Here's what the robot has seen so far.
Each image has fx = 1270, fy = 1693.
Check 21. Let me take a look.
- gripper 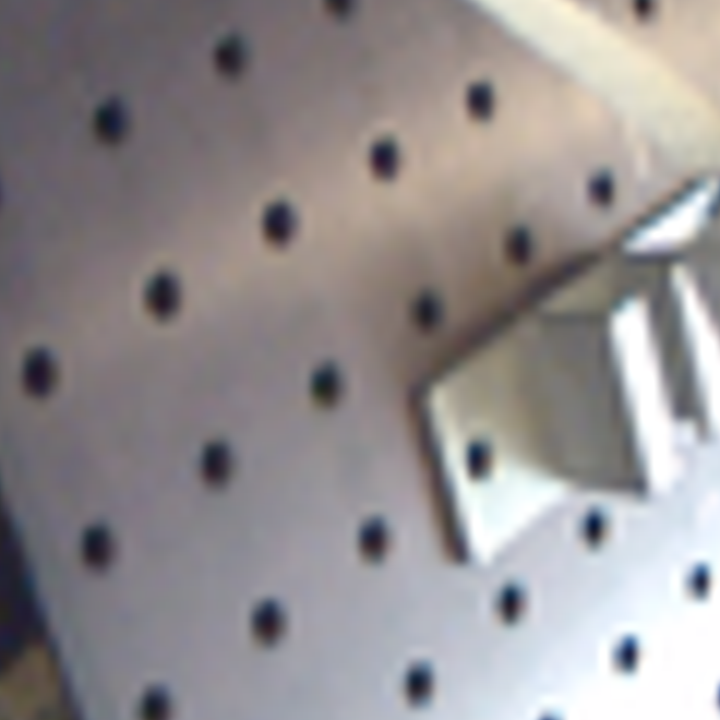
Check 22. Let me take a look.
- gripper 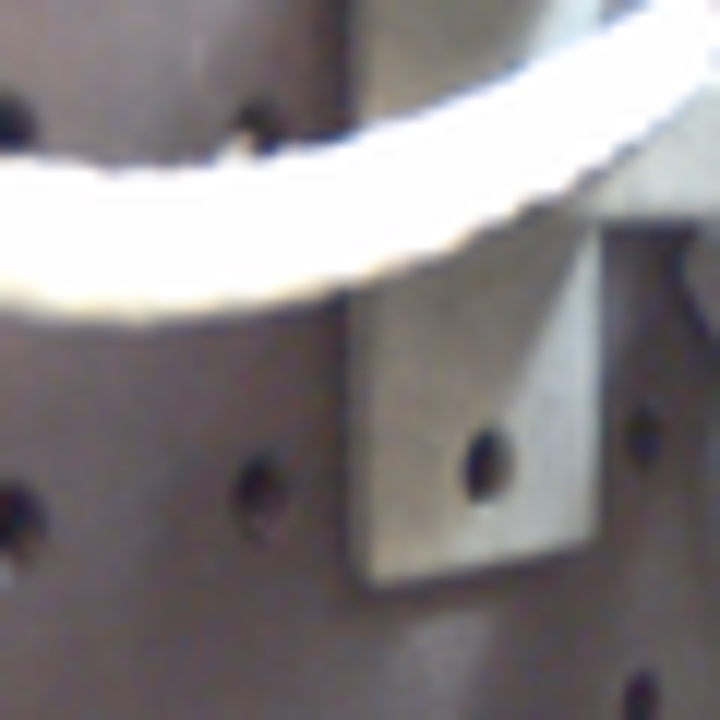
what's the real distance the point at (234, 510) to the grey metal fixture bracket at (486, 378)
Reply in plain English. From the point at (234, 510) to the grey metal fixture bracket at (486, 378) it is 1.1 inches.
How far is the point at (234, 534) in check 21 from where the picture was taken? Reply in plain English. The point at (234, 534) in check 21 lies at roughly 8.8 inches from the camera.
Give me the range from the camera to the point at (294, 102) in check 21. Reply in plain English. Looking through the camera, the point at (294, 102) in check 21 is about 9.0 inches away.
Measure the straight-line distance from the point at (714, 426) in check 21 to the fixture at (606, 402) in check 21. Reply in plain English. The segment joining the point at (714, 426) in check 21 and the fixture at (606, 402) in check 21 has a length of 1.0 inches.
